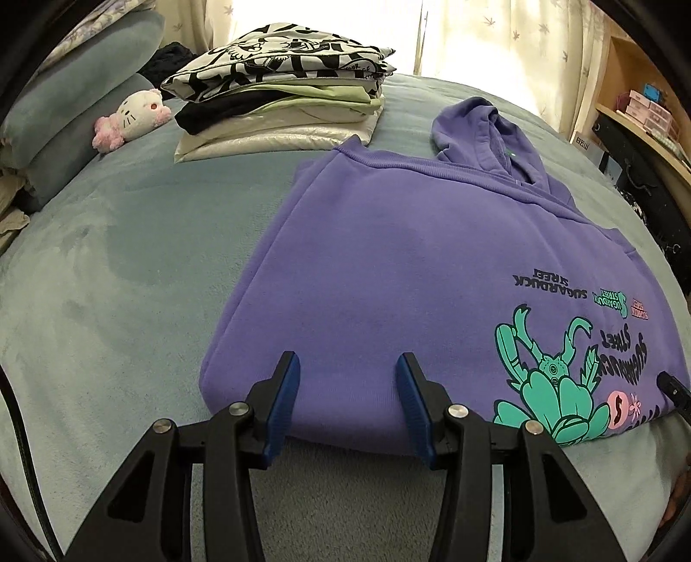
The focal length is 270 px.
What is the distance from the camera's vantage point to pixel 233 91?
248 mm

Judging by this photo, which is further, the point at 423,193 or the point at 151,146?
the point at 151,146

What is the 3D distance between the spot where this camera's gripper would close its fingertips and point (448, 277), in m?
0.08

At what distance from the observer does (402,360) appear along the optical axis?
11.2 centimetres

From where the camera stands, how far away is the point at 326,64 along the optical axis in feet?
0.77

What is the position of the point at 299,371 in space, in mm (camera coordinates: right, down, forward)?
(-20, 34, 112)

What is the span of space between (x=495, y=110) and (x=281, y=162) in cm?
39.8

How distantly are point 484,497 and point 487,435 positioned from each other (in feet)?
0.08

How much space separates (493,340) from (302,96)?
13.24 inches

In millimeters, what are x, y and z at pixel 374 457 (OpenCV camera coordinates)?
(14, 77, 108)

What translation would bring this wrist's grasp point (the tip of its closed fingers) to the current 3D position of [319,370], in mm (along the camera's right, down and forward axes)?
(-11, 0, -14)

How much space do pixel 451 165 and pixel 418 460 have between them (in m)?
0.27

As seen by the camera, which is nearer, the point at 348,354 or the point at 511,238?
the point at 348,354

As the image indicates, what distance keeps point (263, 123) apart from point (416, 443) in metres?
0.37

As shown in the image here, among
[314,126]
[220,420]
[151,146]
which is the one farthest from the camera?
[151,146]

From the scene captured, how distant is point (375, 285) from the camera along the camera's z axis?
0.15 meters

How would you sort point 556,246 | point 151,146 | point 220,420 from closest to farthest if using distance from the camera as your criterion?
point 220,420 → point 556,246 → point 151,146

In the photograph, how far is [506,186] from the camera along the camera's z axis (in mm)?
231

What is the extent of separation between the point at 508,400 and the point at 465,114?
0.47 meters

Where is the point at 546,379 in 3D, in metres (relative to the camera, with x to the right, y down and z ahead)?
(0.114, 0.049, 0.112)

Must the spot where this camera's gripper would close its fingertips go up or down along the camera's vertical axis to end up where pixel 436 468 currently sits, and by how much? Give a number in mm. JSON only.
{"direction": "down", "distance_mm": 18}

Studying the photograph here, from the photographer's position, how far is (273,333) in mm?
127

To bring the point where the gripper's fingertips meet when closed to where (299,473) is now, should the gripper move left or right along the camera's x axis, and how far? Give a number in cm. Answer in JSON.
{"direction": "left", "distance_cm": 2.0}

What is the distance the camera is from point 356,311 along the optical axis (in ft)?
0.45

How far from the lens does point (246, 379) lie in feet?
0.36

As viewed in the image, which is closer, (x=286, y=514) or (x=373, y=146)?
(x=286, y=514)

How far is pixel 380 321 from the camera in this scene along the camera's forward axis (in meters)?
0.13
